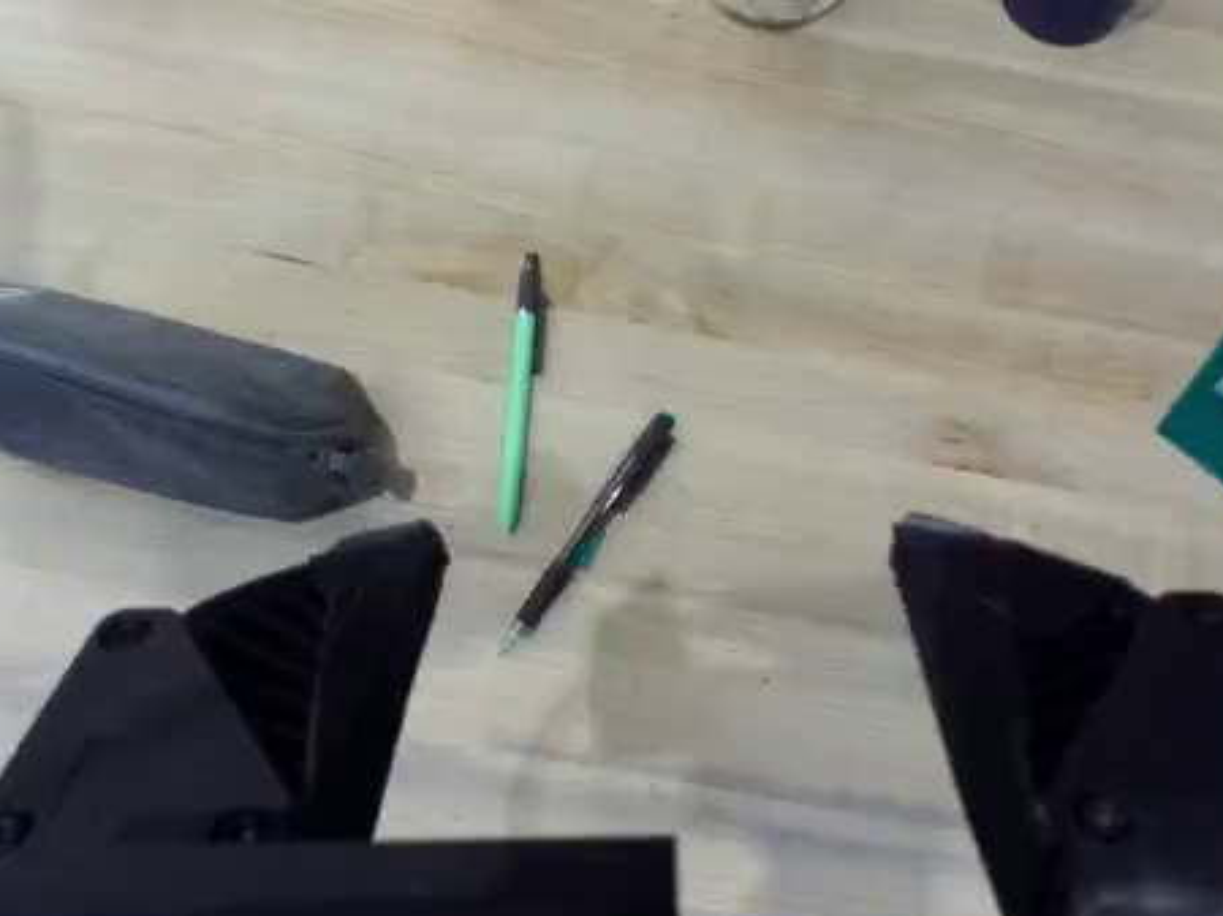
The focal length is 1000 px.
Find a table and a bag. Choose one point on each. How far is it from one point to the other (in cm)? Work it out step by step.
Table: pixel (922, 303), depth ~ 52.8 cm
Bag: pixel (120, 406), depth ~ 41.5 cm
Difference in the image plane ~ 37.0 cm
Depth difference = 52.8 - 41.5 = 11.3 cm
Distance = sqrt(difference in the image plane**2 + depth difference**2) = sqrt(37.0**2 + 11.3**2) = 38.7 cm
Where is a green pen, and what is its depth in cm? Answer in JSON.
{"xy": [520, 395], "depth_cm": 50.8}
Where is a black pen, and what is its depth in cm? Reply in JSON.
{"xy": [599, 525], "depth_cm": 50.2}
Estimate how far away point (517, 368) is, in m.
0.510
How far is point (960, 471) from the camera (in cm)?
51.5
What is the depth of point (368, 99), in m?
0.538
